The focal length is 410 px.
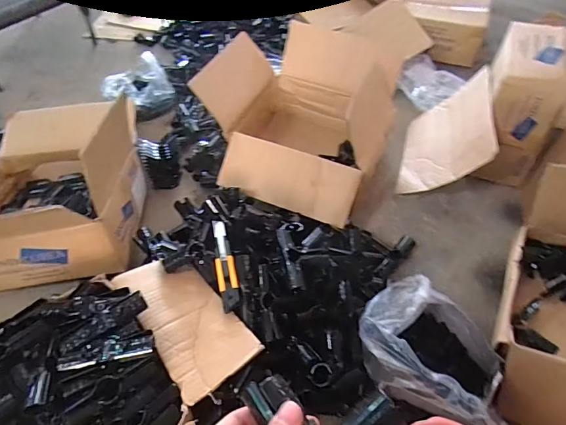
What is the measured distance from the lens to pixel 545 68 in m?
0.90

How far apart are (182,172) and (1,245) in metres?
0.44

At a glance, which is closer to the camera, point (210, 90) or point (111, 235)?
point (111, 235)

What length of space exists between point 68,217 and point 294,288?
0.41 metres

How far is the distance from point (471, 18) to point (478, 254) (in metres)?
1.08

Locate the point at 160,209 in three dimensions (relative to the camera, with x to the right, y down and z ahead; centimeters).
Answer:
(-30.8, -0.7, 102.4)

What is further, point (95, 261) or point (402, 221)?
point (402, 221)

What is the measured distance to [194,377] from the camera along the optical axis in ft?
1.97

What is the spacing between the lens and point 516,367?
655 mm

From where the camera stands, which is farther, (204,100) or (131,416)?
(204,100)

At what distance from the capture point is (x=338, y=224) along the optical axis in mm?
880

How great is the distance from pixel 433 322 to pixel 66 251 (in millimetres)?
695

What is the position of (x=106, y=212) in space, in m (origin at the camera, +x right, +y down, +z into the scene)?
(-0.327, 0.001, 0.754)

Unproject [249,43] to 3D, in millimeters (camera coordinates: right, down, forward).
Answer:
(-84, -423, 1020)

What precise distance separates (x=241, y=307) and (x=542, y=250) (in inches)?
22.15

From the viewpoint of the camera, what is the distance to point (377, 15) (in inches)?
52.84

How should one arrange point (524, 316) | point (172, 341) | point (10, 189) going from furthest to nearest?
point (10, 189), point (524, 316), point (172, 341)

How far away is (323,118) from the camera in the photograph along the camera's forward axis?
1163mm

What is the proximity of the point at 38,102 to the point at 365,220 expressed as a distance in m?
1.11

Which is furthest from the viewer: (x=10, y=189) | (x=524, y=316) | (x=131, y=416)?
(x=10, y=189)

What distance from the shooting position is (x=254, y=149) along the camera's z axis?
91.9cm

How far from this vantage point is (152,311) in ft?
2.18

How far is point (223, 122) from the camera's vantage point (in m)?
0.95
